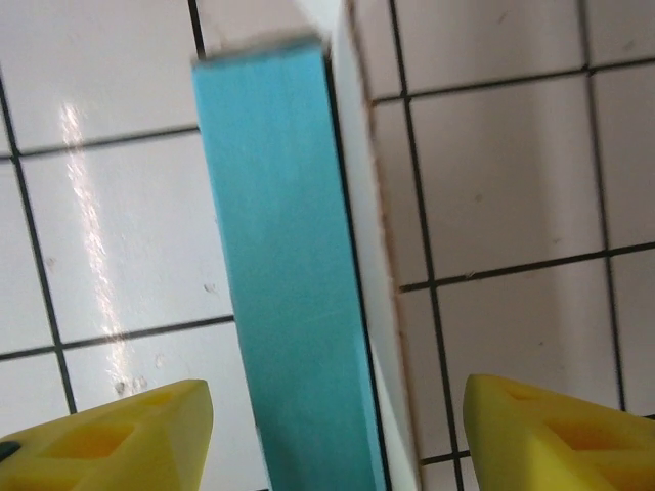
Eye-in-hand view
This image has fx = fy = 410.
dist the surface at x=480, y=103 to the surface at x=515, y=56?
Approximately 1.2 in.
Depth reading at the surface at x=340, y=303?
Approximately 3.3 in.
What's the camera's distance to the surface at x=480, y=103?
Approximately 8.4 in.
